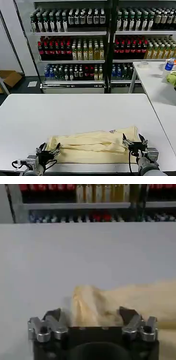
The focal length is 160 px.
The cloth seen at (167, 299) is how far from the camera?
25.6 centimeters
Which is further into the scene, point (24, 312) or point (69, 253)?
Point (69, 253)
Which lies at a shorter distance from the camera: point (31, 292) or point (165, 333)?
Point (165, 333)
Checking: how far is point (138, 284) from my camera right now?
28.7 centimeters
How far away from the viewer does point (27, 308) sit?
23.7 centimeters
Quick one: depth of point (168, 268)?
34.4 centimeters
